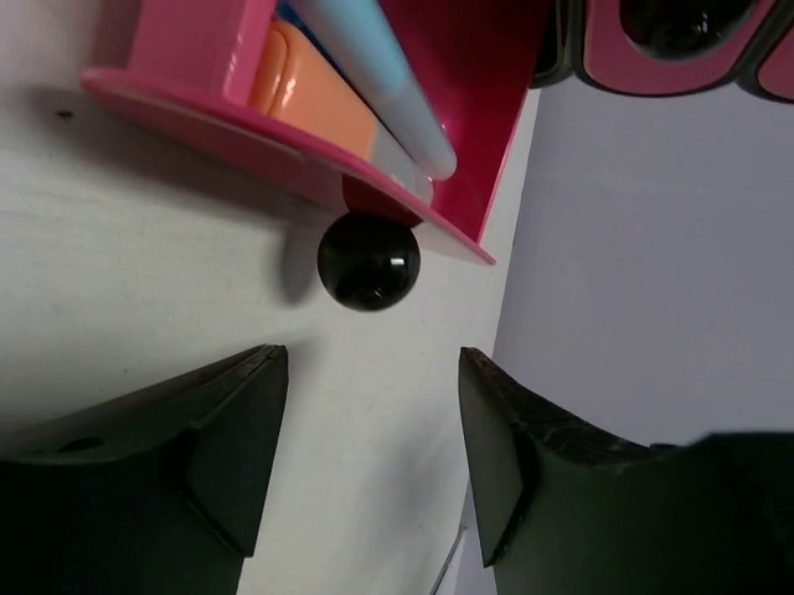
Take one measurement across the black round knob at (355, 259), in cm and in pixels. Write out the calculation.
Physical size: about 3.0 cm
Edge pixels: (319, 247), (415, 279)
Size in pixels = sqrt((415 - 319)^2 + (279 - 247)^2) = 101 px
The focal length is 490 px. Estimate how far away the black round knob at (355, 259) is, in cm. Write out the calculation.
Depth = focal length * physical size / size in pixels = 490 * 3.0 / 101 = 14.6 cm
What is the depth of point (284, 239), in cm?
14.6
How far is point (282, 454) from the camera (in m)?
0.169
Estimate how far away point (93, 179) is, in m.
0.086
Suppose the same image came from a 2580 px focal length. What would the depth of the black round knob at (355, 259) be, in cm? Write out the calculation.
Depth = focal length * physical size / size in pixels = 2580 * 3.0 / 101 = 76.6 cm
